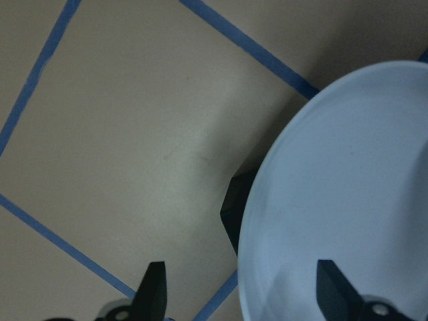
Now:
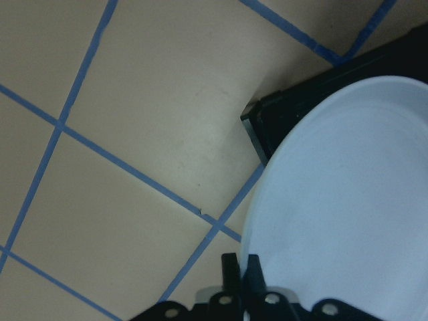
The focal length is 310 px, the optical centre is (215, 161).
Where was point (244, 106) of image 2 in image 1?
[228, 180]
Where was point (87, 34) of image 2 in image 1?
[23, 69]
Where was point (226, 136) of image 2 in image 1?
[203, 216]
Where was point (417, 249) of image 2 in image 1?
out of view
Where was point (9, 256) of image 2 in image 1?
out of view
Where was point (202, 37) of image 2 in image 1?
[176, 83]
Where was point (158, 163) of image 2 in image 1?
[108, 245]
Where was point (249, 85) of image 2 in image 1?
[237, 151]
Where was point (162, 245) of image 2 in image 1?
out of view
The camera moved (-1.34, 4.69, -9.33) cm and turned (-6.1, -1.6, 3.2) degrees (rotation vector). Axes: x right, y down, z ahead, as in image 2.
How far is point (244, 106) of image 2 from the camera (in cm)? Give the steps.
In image 1: (228, 180)
Lens distortion: small
With the camera's turn undone = (228, 180) rotated by (6.1, 1.6, -3.2) degrees = (237, 146)
Shift in y = 146 - 106 = 40 px
Pixels from centre = 146 - 161 = -15 px
Depth = (focal length × move down - pixels from centre × move ahead) / shift = (310 × 4.69 - (-15) × (-9.33)) / 40 = (1453.9 - 139.95) / 40 = 1313.95 / 40 = 32.8 cm
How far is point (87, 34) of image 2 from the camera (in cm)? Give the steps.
In image 1: (23, 69)
Lens distortion: small
With the camera's turn undone = (23, 69) rotated by (6.1, 1.6, -3.2) degrees = (22, 45)
Shift in x = 22 - 87 = -65 px
Pixels from centre = 22 - 215 = -193 px
Depth = (focal length × move right - pixels from centre × move ahead) / shift = (310 × (-1.34) - (-193) × (-9.33)) / (-65) = (-415.4 - 1800.69) / (-65) = -2216.09 / (-65) = 34.1 cm
